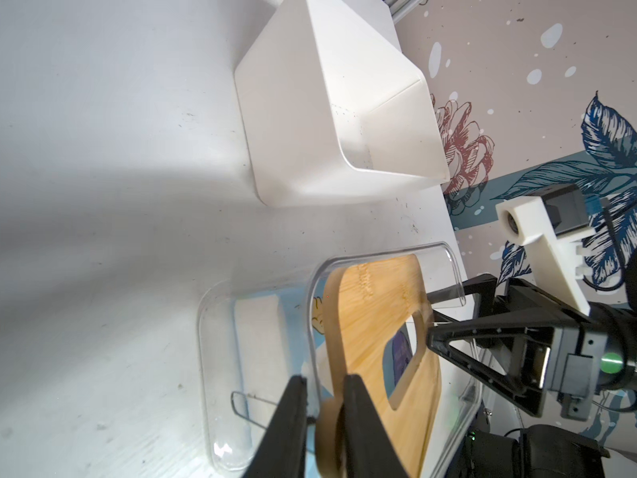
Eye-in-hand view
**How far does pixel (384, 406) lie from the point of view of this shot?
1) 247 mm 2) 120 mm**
2

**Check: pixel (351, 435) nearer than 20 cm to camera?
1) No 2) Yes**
2

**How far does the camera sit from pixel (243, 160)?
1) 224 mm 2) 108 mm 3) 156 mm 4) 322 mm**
1

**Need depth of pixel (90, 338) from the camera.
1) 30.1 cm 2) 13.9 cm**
2

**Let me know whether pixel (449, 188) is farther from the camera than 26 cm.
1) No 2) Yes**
2

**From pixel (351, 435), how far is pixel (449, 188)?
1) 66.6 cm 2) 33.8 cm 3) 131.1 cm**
1

